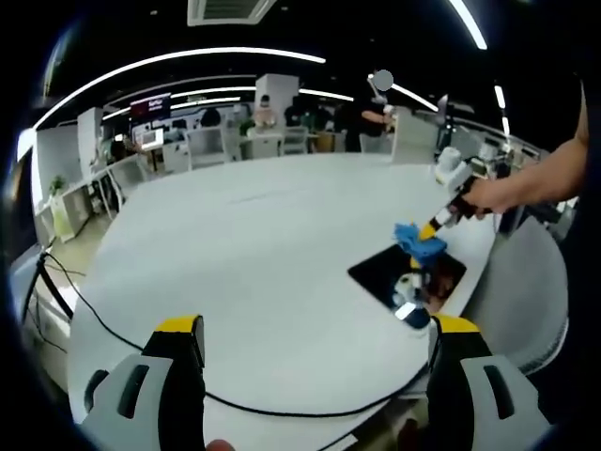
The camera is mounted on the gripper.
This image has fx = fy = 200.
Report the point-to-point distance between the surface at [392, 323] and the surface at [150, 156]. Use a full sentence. The distance separating the surface at [392, 323] and the surface at [150, 156] is roughly 322.5 cm.
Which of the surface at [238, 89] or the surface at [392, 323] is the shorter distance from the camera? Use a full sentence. Between the surface at [238, 89] and the surface at [392, 323], the one closer to the camera is the surface at [392, 323].
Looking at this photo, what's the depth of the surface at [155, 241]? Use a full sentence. The distance between the lens and the surface at [155, 241] is 36.8 cm.
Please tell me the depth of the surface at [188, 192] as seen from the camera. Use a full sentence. Looking through the camera, the surface at [188, 192] is about 64.4 cm away.
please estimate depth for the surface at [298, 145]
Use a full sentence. The camera's distance to the surface at [298, 145] comes out to 322.6 cm.
